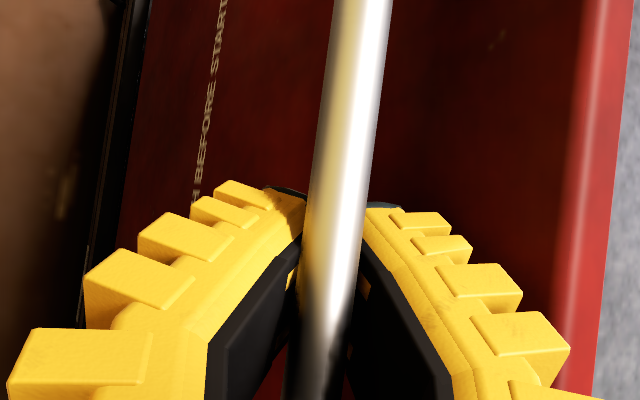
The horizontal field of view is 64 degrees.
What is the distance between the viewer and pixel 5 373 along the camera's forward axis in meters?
0.407

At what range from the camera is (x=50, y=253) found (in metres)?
0.420

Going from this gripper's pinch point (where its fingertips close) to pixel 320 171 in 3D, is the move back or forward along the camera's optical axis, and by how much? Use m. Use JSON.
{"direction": "back", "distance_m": 0.018}

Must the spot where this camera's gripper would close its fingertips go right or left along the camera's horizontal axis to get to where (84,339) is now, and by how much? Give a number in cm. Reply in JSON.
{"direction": "left", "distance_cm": 3.2}

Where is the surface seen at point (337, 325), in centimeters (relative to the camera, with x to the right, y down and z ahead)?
(0.3, 2.4, 9.7)

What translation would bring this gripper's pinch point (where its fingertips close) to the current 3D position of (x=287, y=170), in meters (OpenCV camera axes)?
(-0.012, -0.028, 0.070)

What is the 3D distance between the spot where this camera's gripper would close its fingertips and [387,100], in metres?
0.058

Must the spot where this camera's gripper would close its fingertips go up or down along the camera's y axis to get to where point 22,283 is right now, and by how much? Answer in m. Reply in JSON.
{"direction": "down", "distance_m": 0.050}

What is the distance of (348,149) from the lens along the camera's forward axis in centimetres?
9.7

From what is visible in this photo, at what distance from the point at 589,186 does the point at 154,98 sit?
0.947ft

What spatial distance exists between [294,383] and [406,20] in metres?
0.103

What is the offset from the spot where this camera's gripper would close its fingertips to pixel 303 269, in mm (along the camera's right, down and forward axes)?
(-4, -4, -19)

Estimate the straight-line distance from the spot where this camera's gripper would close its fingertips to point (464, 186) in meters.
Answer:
0.040

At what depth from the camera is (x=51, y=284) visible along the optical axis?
421 mm

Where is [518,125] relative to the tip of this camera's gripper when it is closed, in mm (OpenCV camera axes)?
(43, -33, -5)

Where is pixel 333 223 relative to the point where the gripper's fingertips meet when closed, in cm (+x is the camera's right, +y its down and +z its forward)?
(0.2, -1.3, -2.1)

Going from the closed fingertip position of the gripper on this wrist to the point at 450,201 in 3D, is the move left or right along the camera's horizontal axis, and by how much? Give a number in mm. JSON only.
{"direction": "right", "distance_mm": 31}

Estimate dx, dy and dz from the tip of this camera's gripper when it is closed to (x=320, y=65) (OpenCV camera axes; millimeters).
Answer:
(0, -64, 62)

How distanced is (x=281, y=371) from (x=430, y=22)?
0.119 m

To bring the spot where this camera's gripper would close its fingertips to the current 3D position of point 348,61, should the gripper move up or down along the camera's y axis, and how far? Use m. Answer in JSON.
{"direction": "up", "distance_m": 0.044}
